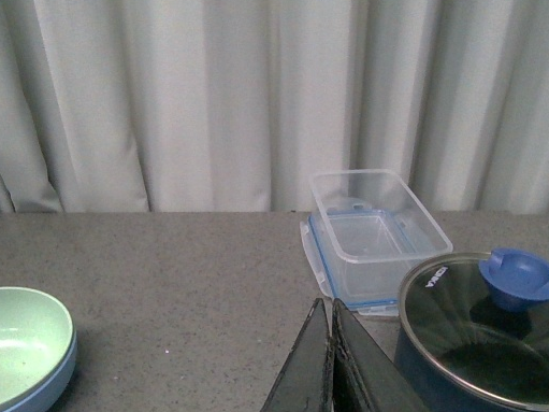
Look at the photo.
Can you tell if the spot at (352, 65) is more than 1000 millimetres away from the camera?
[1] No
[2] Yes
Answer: 1
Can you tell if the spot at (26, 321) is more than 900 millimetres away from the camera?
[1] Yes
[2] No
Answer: 2
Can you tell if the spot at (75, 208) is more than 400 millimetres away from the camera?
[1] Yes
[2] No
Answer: 1
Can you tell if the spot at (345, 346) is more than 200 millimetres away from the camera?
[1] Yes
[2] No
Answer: 2
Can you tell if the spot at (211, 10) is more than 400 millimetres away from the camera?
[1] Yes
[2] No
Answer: 1
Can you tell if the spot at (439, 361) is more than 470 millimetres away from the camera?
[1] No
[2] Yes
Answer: 1
